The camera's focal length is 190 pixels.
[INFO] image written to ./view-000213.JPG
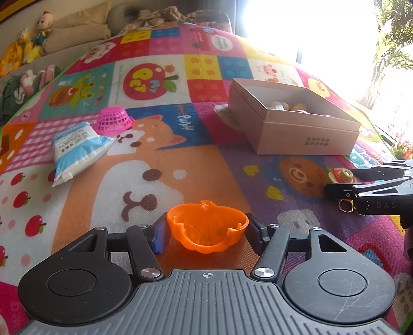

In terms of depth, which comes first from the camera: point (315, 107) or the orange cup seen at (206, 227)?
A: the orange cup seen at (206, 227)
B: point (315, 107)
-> A: the orange cup seen at (206, 227)
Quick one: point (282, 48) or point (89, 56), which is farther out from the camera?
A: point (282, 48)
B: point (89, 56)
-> A: point (282, 48)
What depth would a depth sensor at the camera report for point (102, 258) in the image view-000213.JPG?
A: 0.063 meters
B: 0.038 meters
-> A: 0.063 meters
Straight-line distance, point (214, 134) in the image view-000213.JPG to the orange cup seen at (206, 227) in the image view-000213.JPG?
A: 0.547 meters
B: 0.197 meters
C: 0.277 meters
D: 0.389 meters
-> B: 0.197 meters
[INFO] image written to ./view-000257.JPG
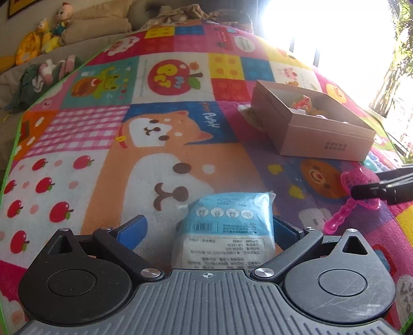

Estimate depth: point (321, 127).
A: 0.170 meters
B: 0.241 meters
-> B: 0.241 meters
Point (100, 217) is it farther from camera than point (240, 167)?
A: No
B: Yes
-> A: No
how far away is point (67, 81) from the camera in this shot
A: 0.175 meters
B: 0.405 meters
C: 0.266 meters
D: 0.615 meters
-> B: 0.405 meters
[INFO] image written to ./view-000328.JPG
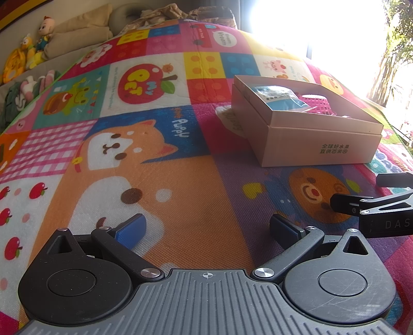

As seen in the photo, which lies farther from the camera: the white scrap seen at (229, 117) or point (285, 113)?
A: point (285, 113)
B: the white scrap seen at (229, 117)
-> B: the white scrap seen at (229, 117)
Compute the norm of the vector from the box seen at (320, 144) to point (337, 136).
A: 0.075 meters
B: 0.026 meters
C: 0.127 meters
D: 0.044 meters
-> B: 0.026 meters
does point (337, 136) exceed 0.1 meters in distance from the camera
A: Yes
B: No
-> A: Yes
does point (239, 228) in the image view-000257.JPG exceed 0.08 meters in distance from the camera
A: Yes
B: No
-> A: Yes
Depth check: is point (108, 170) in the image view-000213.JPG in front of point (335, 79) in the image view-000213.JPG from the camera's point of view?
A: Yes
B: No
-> A: Yes
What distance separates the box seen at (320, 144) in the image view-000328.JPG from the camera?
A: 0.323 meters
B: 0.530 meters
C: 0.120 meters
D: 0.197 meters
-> D: 0.197 meters
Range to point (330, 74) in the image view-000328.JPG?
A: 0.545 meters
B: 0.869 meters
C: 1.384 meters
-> A: 0.545 meters
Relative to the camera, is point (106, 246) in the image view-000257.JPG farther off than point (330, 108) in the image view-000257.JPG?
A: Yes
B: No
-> B: No
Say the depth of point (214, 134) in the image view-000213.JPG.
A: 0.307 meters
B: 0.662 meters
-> A: 0.307 meters
